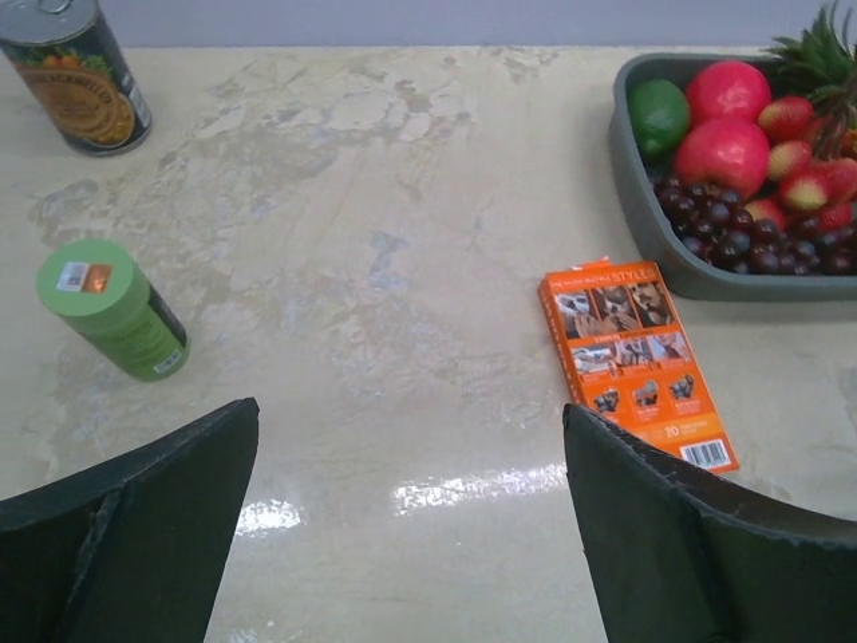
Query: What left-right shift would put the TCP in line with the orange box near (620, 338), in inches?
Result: right 5.9
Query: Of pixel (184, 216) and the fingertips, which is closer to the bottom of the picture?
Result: the fingertips
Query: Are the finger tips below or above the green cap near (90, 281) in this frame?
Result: below
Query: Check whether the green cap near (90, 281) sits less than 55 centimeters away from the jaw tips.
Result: yep
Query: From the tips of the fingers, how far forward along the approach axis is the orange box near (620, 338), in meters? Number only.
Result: 0.178
